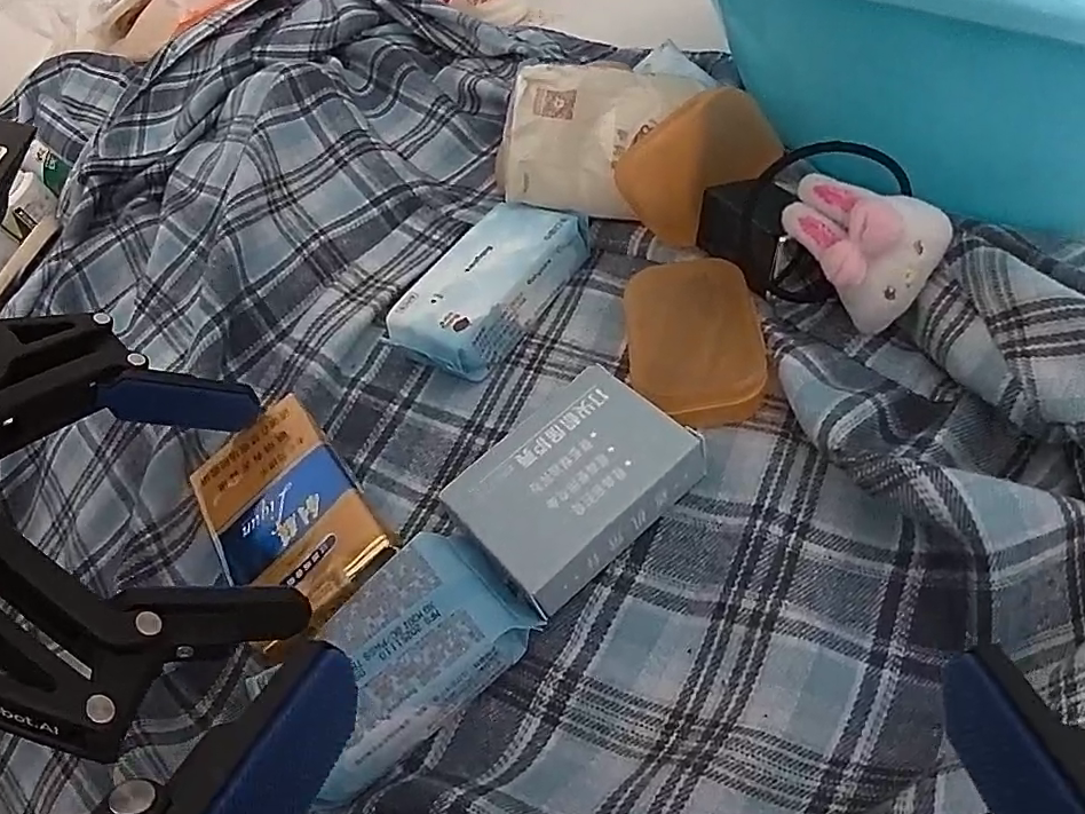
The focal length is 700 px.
Set the gripper width for the grey box at [593, 465]: how wide is it? Answer in millimetres. Answer in JSON. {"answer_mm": 62}
the depth at the grey box at [593, 465]? Answer in millimetres. Answer in JSON. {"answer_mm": 193}
